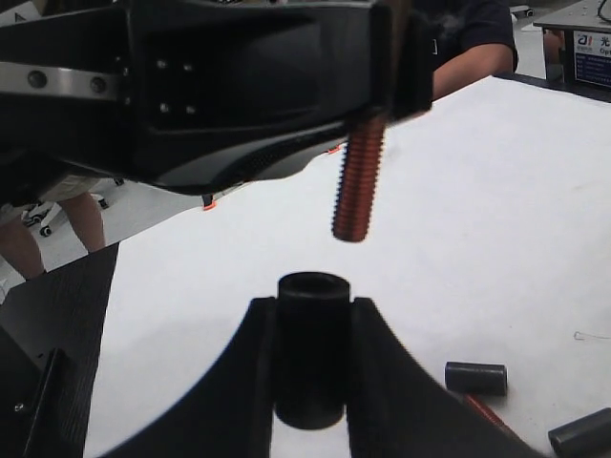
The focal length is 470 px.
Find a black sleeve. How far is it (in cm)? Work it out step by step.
Position in the image: (312, 348)
Endpoints: (306, 430), (316, 272)
Size in the image = √((316 - 306)² + (430 - 272)²) = 158 px
True size ≈ 3.6 cm
Distance = focal length × true size / size in the image = 470 × 3.6 / 158 = 10.7 cm
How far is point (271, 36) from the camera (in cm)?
10.7
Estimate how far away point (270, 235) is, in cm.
54.0
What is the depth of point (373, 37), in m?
0.103
